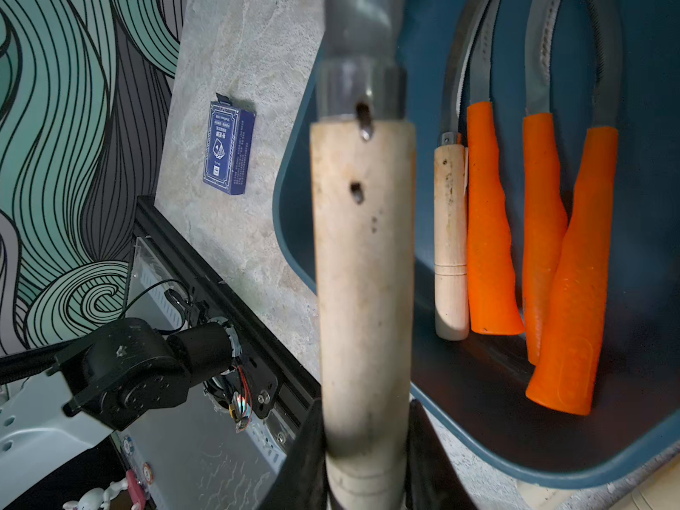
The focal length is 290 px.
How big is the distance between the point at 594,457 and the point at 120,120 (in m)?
0.61

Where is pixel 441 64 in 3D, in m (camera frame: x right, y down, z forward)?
(0.076, -0.132, 0.207)

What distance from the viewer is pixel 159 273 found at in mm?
489

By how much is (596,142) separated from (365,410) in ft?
0.58

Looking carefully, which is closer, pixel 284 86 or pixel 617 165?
pixel 617 165

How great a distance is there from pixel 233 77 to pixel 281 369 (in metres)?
0.33

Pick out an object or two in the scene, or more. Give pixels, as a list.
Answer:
- pale wooden-handled sickle [364, 264]

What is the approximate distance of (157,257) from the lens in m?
0.49

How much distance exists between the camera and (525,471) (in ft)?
0.44

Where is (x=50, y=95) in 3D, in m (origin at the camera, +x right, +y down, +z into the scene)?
(-0.363, -0.187, 0.392)

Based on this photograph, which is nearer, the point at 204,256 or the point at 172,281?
the point at 204,256

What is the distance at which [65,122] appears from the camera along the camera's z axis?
16.25 inches

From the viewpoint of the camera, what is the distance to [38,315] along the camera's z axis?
1.687 ft

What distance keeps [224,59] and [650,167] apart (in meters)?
0.42

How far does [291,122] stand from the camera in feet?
0.98

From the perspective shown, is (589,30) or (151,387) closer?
(589,30)

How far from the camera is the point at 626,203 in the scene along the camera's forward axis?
0.492ft

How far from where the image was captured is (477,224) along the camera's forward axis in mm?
183
